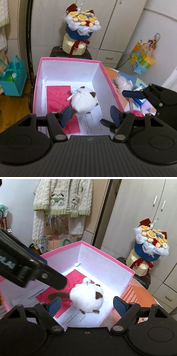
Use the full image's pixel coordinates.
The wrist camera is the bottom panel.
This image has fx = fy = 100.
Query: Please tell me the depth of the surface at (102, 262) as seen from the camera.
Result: About 0.328 m
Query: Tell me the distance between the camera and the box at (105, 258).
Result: About 0.317 m
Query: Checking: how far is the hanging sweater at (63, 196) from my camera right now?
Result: About 0.702 m
